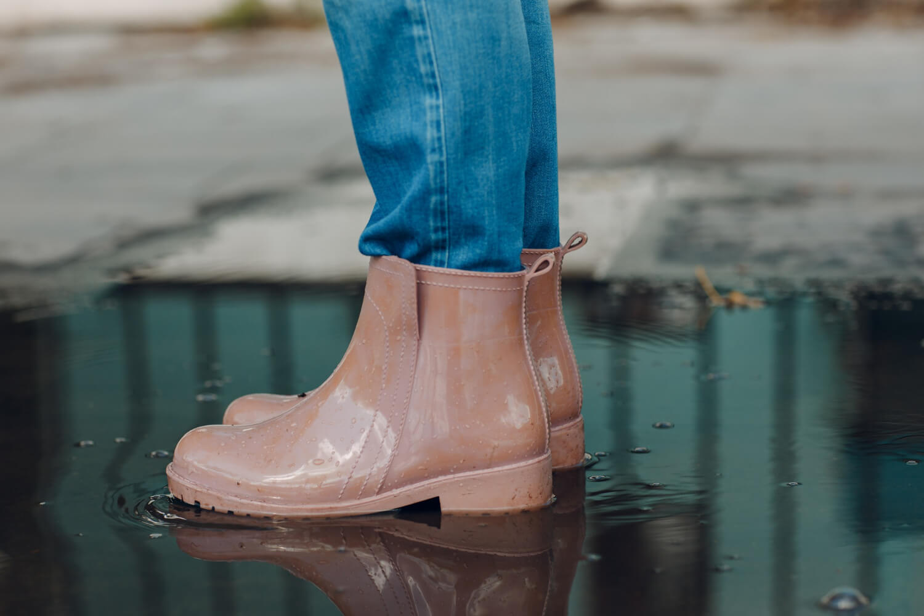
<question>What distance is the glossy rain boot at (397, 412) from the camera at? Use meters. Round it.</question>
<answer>About 1.17 meters</answer>
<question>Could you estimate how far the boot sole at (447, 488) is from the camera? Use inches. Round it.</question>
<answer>About 46 inches</answer>
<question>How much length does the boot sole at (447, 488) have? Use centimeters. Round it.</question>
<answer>About 27 centimeters</answer>
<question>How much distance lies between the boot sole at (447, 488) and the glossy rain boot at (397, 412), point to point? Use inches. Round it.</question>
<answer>About 3 inches</answer>
